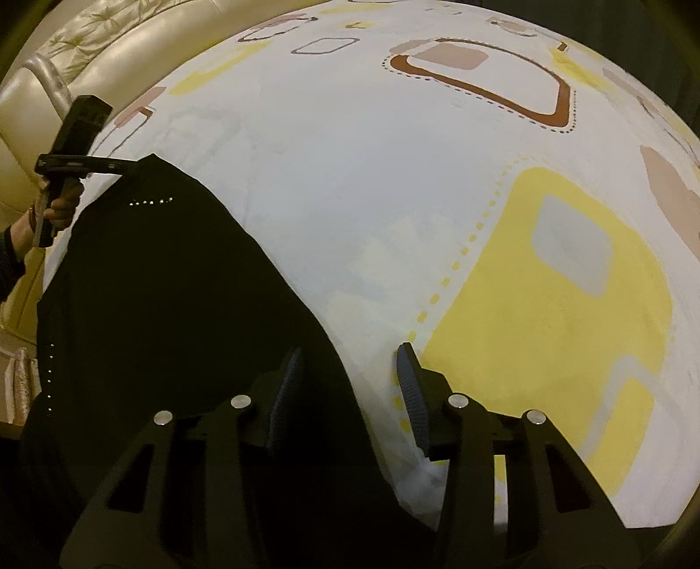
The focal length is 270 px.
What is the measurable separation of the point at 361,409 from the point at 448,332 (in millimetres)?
51

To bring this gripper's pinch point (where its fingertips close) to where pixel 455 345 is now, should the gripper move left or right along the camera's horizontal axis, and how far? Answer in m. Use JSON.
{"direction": "right", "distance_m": 0.045}

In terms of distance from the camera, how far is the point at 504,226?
130 mm

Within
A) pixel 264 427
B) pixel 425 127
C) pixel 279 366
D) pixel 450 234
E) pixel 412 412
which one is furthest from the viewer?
pixel 425 127

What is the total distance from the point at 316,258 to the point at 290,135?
127mm

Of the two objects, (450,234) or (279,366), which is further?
(450,234)

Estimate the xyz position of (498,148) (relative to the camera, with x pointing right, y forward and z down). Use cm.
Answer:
(10.8, 15.6, -9.8)

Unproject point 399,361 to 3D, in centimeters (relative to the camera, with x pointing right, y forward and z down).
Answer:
(2.0, 10.8, 3.3)

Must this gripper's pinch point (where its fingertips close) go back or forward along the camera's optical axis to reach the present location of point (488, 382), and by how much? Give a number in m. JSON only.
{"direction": "back", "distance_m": 0.029}

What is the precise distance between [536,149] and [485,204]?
89 millimetres

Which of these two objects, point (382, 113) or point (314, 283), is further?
point (382, 113)

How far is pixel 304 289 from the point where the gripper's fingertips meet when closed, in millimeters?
42

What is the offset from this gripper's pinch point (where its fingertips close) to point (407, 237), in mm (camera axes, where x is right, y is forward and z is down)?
(28, 8, -60)

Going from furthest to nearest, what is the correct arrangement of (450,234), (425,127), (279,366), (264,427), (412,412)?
(425,127) > (450,234) > (279,366) > (412,412) > (264,427)

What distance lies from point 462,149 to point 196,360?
0.680ft

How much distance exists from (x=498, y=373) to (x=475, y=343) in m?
0.018

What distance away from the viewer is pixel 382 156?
0.166 m

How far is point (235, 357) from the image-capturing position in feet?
0.367

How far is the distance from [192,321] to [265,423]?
8.2 cm

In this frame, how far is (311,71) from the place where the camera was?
26.3 centimetres

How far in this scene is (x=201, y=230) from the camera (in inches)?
6.17

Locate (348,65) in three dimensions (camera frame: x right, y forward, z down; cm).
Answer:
(-0.2, 25.3, -26.9)

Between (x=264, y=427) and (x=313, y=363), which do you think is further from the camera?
(x=313, y=363)

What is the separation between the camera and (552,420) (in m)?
0.086

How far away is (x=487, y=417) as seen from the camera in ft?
0.212

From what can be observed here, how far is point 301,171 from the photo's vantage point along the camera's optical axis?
17.2 centimetres

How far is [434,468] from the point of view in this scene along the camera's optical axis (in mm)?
90
